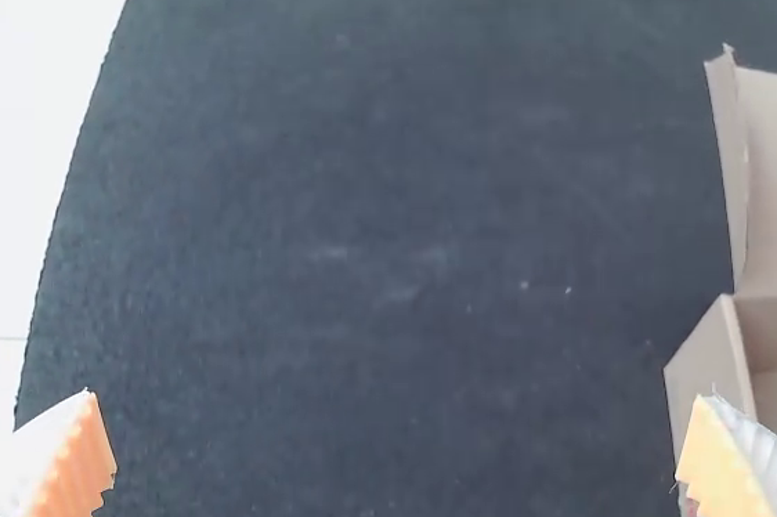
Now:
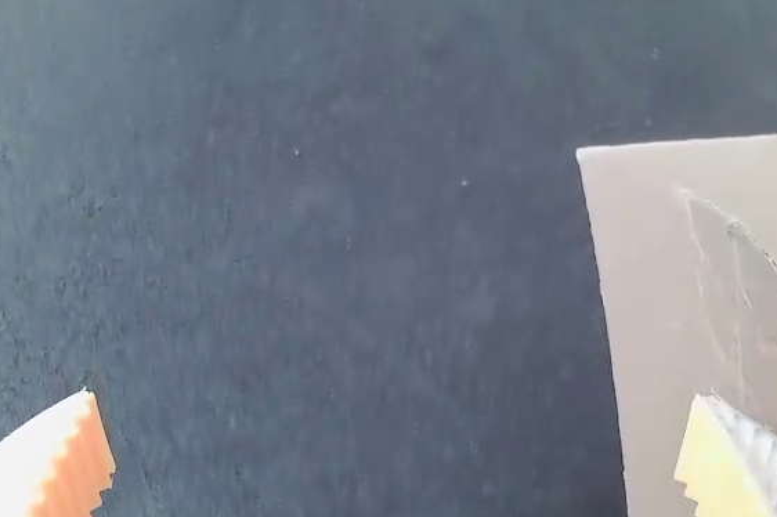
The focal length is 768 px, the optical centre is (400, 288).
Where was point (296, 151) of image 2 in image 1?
[542, 90]
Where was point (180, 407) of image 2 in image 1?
[462, 203]
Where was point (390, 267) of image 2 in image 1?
[595, 158]
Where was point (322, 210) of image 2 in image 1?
[557, 122]
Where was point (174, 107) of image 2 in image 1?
[465, 51]
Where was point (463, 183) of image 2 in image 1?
[639, 126]
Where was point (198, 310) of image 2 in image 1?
[478, 156]
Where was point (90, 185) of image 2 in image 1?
[408, 80]
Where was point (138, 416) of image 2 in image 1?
[434, 204]
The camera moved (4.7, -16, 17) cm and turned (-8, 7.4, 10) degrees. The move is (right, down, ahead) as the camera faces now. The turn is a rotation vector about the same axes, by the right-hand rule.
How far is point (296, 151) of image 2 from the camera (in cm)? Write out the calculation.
Same point in image 1: (542, 90)
Lens distortion: too large to triangulate
Depth by eye ≈ 32.5 cm
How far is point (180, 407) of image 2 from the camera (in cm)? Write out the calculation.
Same point in image 1: (462, 203)
Lens distortion: too large to triangulate
Depth by eye ≈ 27.7 cm
